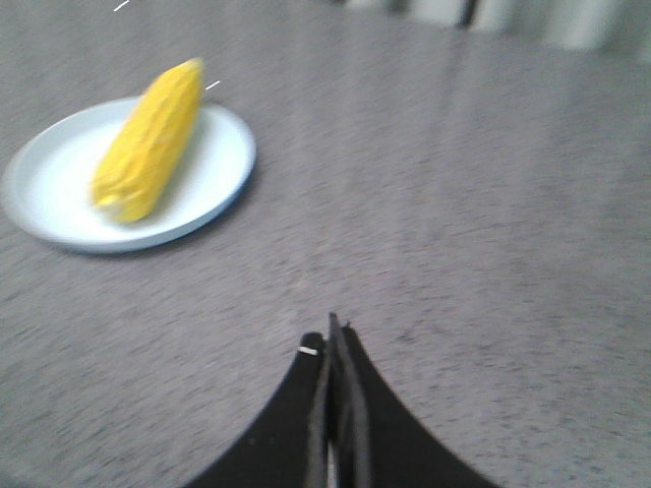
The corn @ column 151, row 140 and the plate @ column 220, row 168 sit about 0.065 metres from each other.
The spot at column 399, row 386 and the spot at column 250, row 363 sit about 0.089 metres from each other.
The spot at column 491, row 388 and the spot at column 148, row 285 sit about 0.228 metres from each other.
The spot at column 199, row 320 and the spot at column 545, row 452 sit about 0.213 metres from each other.
